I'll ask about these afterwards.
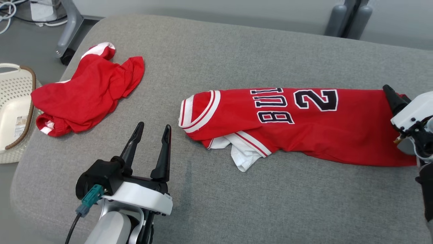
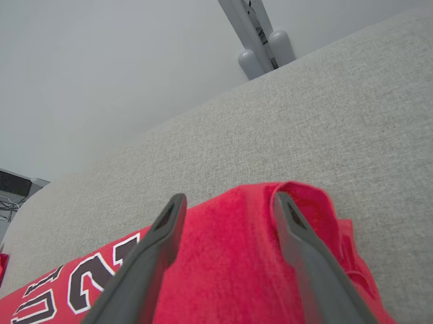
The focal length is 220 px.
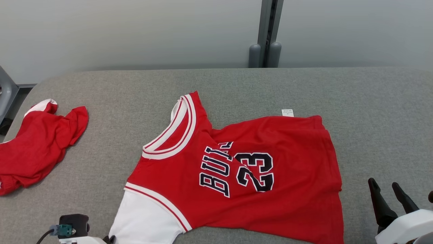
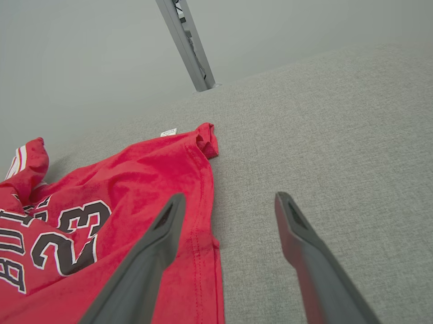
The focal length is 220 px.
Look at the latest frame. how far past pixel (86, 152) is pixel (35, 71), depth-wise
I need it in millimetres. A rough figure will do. From the camera, pixel (35, 71) is more distant than pixel (86, 152) by 266 mm.
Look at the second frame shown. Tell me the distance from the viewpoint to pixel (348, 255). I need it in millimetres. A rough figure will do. The depth of pixel (348, 255) is 99 mm.
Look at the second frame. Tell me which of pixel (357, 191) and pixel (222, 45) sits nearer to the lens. In the depth comparison of pixel (357, 191) and pixel (222, 45), the closer one is pixel (357, 191).
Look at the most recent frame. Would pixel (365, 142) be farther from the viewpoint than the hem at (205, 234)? yes
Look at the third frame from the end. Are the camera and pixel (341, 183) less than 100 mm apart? no
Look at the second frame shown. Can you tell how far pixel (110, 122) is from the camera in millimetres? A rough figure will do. The depth at pixel (110, 122) is 648 mm.
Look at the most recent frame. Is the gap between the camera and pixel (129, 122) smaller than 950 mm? yes
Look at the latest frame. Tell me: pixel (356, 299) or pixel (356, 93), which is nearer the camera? Of the two, pixel (356, 299) and pixel (356, 93), the one nearest the camera is pixel (356, 299).
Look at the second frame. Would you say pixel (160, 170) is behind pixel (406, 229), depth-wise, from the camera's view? yes
